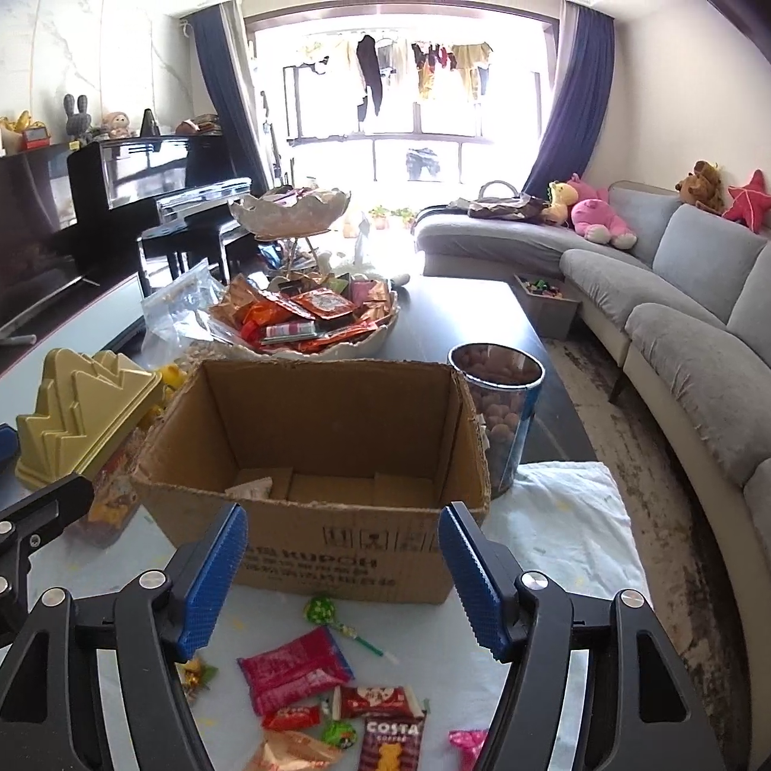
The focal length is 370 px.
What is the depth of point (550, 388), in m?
0.522
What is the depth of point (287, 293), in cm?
57.2
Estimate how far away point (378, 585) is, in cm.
25.2
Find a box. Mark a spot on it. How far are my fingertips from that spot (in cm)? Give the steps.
Where the fingertips would meet: at (345, 509), depth ≈ 12.9 cm
Box: at (365, 448), depth ≈ 36.0 cm
Forward = object depth - fingertip depth = 36.0 - 12.9 = 23.1 cm
Right of the fingertips ≈ 2.1 cm
Down from the fingertips ≈ 0.3 cm
Total distance = √(forward² + right² + down²) = √(23.1² + 2.1² + 0.3²) = 23.2 cm
